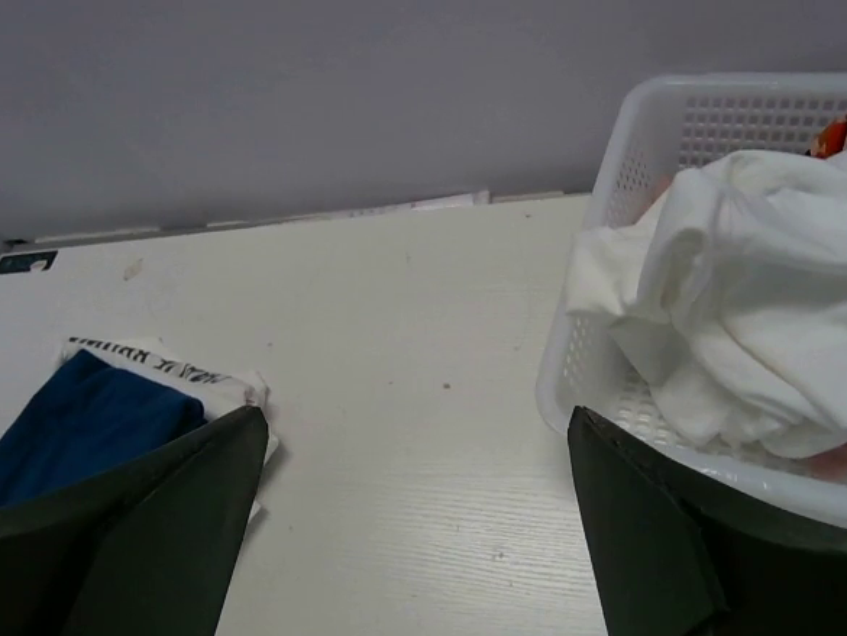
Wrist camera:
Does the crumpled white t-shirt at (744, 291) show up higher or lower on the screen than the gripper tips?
Higher.
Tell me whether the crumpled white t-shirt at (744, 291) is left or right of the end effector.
Right.
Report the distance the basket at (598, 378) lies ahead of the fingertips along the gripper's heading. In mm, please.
192 mm.
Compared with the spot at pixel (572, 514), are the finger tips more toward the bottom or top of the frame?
Top.
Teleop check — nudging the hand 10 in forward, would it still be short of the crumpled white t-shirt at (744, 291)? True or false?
False.
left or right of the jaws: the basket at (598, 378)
Right.
